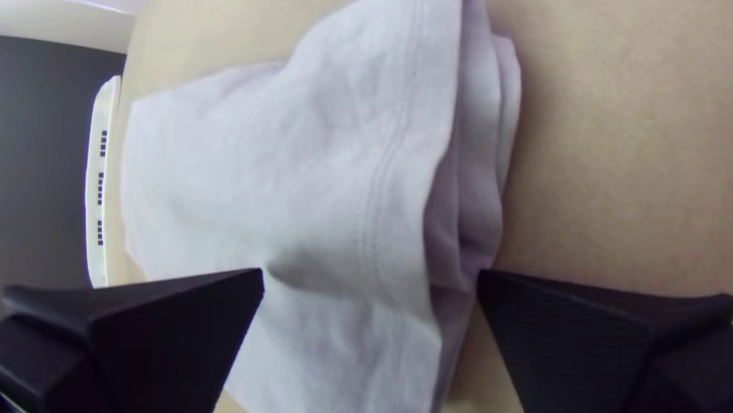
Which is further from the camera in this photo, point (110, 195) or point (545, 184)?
point (110, 195)

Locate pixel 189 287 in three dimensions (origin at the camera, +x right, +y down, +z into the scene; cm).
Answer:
(-4.0, 1.8, 6.9)

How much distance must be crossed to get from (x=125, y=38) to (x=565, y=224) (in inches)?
59.14

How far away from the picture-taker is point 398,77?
93 millimetres

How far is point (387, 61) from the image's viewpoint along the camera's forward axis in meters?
0.094

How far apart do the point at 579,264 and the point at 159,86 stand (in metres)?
0.449

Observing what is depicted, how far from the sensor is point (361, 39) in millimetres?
100

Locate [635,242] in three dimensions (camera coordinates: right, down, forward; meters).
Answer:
(0.089, 0.013, 0.089)

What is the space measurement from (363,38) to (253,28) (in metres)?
0.165

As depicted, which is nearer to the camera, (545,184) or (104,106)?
(545,184)

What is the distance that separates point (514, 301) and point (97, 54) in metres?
1.752

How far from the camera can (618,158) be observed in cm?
9.3

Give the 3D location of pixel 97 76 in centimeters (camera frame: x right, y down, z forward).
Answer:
(-121.1, -56.2, 112.2)

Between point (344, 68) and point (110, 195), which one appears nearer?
point (344, 68)

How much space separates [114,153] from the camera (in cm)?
53.4

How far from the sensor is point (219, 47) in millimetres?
253

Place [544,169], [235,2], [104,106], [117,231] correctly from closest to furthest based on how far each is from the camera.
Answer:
[544,169] < [235,2] < [117,231] < [104,106]

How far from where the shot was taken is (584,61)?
97mm

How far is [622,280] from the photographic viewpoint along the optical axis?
92mm

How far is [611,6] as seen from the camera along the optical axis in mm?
87

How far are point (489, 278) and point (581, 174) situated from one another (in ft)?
0.160

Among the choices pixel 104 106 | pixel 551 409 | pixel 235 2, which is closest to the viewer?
pixel 551 409

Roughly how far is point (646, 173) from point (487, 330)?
0.083m
